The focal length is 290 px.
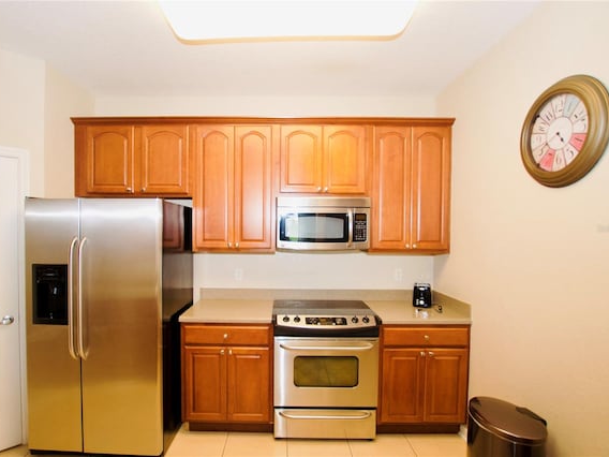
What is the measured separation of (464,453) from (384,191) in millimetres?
1985

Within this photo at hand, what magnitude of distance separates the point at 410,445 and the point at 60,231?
2.84 metres

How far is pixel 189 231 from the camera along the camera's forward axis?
8.09 feet

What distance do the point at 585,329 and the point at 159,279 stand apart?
2.31m

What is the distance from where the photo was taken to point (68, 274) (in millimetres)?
1783

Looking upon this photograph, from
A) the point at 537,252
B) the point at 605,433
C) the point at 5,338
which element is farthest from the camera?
the point at 5,338

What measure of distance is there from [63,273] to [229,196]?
1.23m

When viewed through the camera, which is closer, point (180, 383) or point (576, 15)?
point (576, 15)

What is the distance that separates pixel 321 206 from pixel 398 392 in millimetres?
1518

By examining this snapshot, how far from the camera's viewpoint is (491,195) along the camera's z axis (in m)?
1.98

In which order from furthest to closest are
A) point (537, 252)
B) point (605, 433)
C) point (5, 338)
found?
point (5, 338)
point (537, 252)
point (605, 433)

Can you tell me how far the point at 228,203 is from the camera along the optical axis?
2373 millimetres

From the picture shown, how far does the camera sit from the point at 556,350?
1.51m

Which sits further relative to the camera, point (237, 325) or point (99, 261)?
point (237, 325)

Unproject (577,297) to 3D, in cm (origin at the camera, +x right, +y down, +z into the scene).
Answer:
(128, 33, 141)

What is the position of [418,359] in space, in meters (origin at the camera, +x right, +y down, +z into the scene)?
(0.85, 0.98, 2.18)

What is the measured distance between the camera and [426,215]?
96.2 inches

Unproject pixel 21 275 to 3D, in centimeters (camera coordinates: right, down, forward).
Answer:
(-202, 33, 197)

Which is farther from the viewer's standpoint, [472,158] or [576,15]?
[472,158]

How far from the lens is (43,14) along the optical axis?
5.27 feet

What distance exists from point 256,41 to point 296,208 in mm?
1177

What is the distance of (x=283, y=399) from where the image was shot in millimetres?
2111

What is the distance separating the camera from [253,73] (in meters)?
2.26
